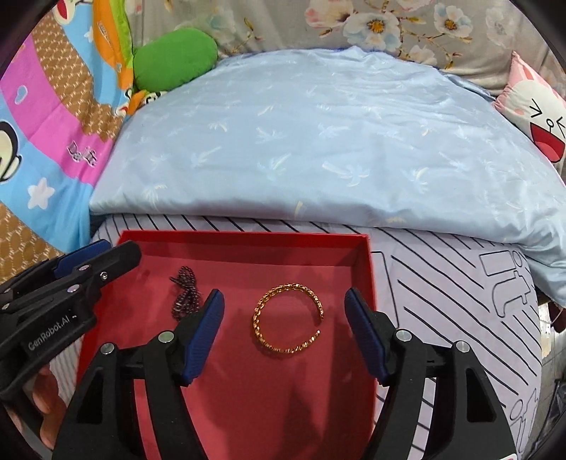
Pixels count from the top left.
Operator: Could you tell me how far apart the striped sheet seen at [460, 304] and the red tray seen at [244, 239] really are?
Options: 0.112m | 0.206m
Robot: 0.206m
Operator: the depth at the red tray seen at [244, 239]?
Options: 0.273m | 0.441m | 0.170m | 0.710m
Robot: 0.170m
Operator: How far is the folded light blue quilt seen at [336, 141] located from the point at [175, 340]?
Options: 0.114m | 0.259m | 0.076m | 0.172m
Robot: 0.259m
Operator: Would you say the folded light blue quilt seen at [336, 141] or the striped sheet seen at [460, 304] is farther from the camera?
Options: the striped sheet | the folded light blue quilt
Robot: the folded light blue quilt
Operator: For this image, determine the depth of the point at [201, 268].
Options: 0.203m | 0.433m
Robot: 0.203m
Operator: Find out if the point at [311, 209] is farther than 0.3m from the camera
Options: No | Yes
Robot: No
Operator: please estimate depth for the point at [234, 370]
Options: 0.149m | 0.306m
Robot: 0.149m
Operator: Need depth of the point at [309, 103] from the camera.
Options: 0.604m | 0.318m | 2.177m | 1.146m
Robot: 0.318m
